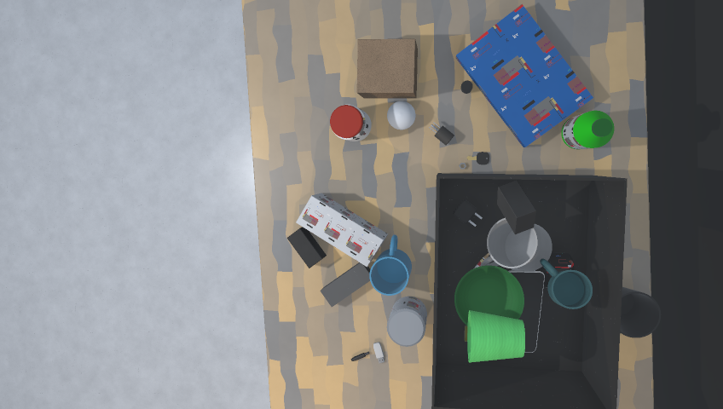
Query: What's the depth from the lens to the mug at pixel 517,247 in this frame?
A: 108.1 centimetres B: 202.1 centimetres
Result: A: 108.1 centimetres
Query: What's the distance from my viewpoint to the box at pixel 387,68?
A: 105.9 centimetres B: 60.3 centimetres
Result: A: 105.9 centimetres
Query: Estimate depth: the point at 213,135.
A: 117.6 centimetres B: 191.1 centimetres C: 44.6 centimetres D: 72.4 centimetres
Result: B: 191.1 centimetres
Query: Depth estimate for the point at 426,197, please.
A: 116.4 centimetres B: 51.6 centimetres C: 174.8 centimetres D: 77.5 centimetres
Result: A: 116.4 centimetres
